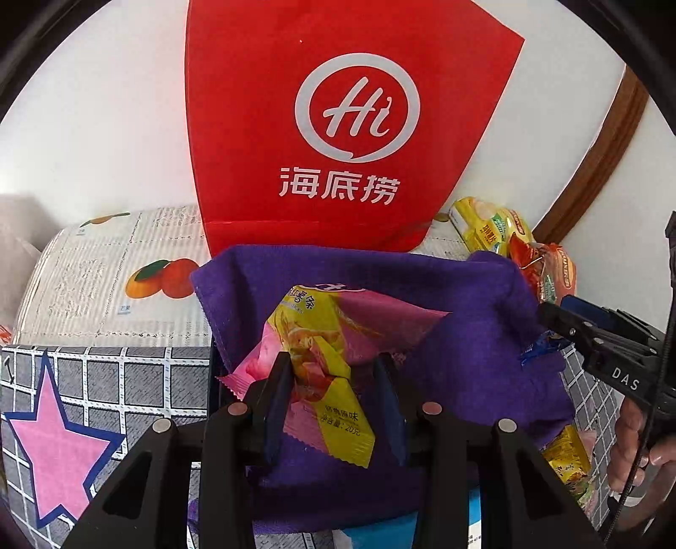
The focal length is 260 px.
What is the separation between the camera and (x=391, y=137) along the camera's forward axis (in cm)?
15.9

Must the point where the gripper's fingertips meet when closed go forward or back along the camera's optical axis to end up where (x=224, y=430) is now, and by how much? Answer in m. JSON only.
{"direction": "back", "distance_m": 0.068}

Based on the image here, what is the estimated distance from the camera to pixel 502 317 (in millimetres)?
259

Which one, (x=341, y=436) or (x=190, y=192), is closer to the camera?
(x=341, y=436)

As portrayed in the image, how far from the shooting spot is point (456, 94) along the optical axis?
129 mm

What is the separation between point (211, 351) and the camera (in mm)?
153

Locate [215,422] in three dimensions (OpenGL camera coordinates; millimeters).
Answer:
(-35, -39, -65)

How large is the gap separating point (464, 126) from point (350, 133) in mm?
93

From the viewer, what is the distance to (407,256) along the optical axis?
0.241 meters

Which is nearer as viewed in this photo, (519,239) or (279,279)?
(279,279)

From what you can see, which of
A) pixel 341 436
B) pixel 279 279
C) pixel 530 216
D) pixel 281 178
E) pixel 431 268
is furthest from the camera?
pixel 530 216

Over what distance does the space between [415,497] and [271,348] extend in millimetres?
141

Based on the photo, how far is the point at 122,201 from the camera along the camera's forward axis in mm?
239

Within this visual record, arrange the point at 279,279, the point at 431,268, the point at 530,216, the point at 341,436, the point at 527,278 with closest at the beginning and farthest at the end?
the point at 341,436, the point at 279,279, the point at 431,268, the point at 527,278, the point at 530,216

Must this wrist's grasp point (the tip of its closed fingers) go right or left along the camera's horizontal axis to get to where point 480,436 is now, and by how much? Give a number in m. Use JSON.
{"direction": "right", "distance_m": 0.046}

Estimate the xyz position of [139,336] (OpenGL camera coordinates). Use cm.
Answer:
(-16.6, -3.7, -17.3)

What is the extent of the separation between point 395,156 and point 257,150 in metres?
0.101

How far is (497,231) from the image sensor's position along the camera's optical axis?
297 millimetres

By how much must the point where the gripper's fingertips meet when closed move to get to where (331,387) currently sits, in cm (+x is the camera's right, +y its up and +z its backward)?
(-0.1, -0.4, 2.9)

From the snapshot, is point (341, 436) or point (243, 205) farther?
point (243, 205)

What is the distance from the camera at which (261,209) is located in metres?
0.199

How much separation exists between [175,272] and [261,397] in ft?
0.653

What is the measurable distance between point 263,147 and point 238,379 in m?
0.152

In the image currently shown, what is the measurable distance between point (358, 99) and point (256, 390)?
0.560 feet

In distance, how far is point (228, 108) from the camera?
122mm

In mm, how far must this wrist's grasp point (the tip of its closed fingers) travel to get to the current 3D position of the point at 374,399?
64

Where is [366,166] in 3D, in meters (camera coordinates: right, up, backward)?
(0.024, 0.096, -0.179)
